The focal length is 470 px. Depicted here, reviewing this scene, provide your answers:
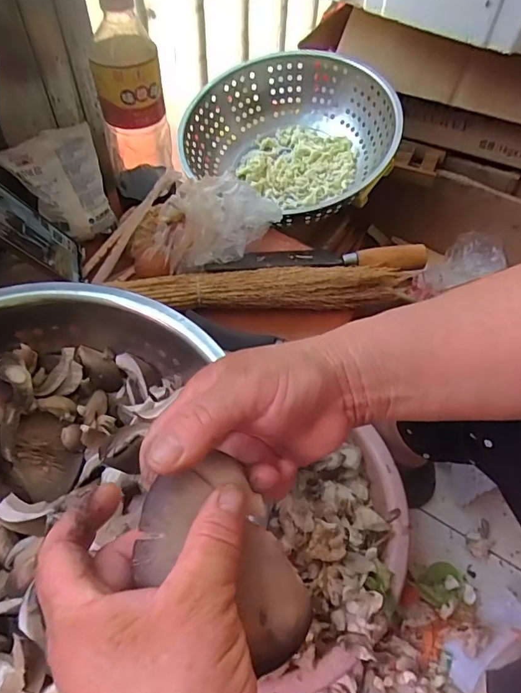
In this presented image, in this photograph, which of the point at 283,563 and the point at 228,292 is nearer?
the point at 283,563

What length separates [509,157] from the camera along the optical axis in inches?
31.86

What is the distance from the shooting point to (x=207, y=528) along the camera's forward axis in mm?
197

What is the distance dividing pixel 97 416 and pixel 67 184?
301 millimetres

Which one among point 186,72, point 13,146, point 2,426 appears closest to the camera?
point 2,426

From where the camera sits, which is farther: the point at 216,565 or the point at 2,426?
the point at 2,426

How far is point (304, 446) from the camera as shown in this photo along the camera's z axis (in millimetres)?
260

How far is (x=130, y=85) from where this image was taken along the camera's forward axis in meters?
0.495

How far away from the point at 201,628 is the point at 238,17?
96.2 cm

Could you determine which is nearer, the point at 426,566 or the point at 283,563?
the point at 283,563

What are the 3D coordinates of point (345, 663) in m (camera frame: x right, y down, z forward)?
(0.085, 0.319, 0.468)

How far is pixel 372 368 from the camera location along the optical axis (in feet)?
0.834

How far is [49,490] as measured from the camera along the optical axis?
16.32 inches

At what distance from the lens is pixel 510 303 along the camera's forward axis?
0.267 meters

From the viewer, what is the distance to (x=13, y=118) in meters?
0.537

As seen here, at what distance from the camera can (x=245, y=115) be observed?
2.727ft

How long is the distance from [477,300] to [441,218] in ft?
2.208

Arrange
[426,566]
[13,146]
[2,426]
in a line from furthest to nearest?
[426,566] → [13,146] → [2,426]

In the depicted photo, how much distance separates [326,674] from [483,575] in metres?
0.328

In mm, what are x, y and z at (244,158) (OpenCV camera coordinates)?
(-28, -326, 816)

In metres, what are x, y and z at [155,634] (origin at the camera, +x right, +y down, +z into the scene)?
(-0.037, 0.102, 0.162)

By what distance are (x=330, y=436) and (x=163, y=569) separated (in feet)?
0.363

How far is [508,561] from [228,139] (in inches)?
31.92
